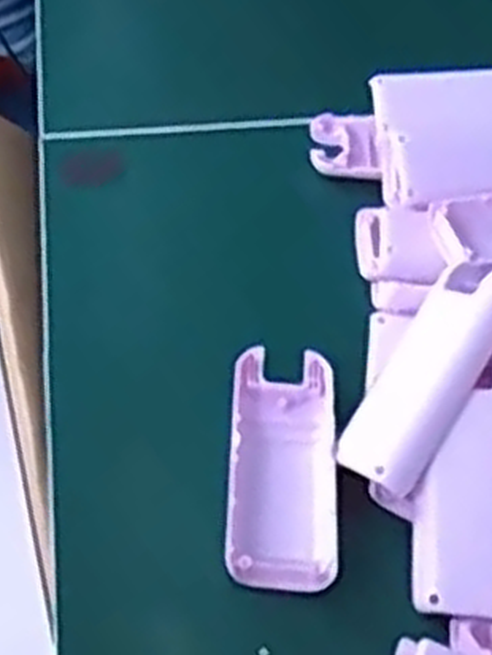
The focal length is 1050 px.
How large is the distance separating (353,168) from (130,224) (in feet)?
0.436

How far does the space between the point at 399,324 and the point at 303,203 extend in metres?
0.142

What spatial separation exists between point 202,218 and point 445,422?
0.726 ft

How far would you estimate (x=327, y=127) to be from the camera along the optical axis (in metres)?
0.585

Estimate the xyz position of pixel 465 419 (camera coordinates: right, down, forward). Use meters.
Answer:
(0.089, 0.036, 0.446)

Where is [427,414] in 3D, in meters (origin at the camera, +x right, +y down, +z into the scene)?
(0.073, 0.034, 0.443)

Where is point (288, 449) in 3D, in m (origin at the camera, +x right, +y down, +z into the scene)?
(0.018, 0.052, 0.471)

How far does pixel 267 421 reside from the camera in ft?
1.563

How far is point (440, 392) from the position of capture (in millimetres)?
444

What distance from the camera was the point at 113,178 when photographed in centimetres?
59.3

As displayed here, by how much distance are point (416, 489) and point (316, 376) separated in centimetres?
7.0

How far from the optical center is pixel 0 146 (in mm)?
731

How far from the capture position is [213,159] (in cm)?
59.7

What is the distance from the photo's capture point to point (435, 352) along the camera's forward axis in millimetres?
454

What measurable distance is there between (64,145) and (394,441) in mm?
261

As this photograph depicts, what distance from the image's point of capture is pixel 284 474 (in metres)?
0.464

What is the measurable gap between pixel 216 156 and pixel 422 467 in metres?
0.234

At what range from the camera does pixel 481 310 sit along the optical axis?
1.483 ft
